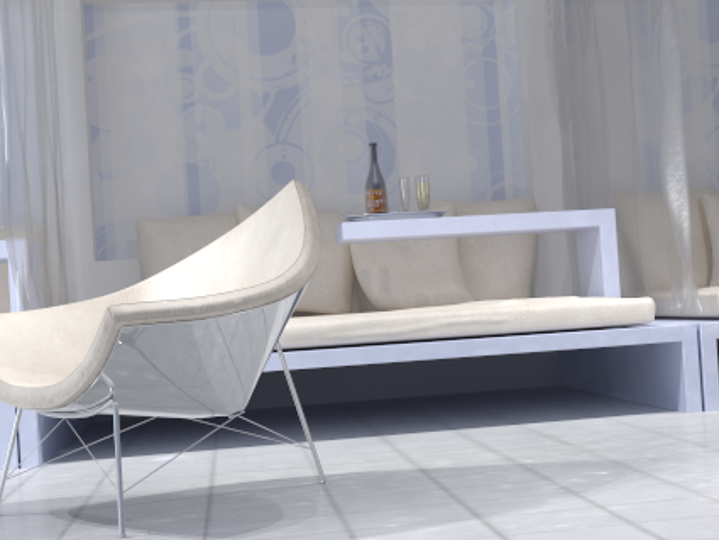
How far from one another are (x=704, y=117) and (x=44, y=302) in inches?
135

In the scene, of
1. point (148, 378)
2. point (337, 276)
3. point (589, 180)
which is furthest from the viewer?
point (337, 276)

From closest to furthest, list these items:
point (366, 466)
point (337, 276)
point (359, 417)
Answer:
point (366, 466) < point (359, 417) < point (337, 276)

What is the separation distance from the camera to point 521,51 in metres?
7.11

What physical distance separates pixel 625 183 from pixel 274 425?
165 centimetres

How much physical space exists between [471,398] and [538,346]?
5.20 ft

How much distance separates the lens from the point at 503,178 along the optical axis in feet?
23.6

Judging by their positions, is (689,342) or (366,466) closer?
(366,466)

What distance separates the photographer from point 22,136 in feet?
17.6

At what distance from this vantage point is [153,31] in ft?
23.3

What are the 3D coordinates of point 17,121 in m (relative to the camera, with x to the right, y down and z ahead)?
(-1.13, -0.50, 5.20)

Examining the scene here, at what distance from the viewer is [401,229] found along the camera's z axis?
18.8 feet

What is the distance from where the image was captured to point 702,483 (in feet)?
10.6

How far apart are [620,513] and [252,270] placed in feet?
4.03

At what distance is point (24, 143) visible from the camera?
5.39 metres

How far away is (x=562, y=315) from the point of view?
196 inches

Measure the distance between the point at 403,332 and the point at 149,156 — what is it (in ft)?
8.23

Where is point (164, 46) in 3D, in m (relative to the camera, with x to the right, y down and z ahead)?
(-0.89, -1.03, 7.09)

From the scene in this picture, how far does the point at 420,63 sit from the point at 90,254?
1764mm

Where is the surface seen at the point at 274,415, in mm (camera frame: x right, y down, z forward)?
(-343, 603, 6341)

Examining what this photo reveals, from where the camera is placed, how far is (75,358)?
12.3 feet

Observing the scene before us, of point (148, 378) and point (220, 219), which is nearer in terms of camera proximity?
point (148, 378)
